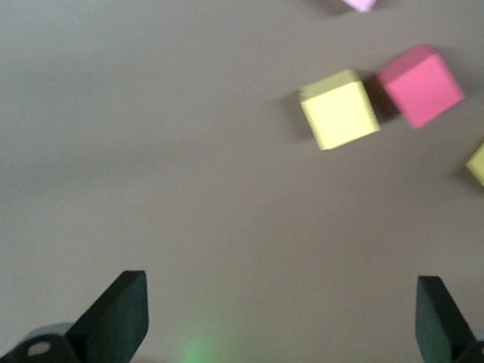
Query: If I'm facing the camera, should I look to my right or left of the yellow block at column 335, row 102 to find the pink-red block at column 419, row 83?
Result: left
Query: Suppose the yellow block at column 335, row 102 gets bumped rightward in the photo. Does that move it toward the centre?
Result: no
